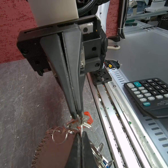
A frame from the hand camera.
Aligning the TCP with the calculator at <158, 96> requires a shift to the right.
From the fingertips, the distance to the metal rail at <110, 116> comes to 19 centimetres.
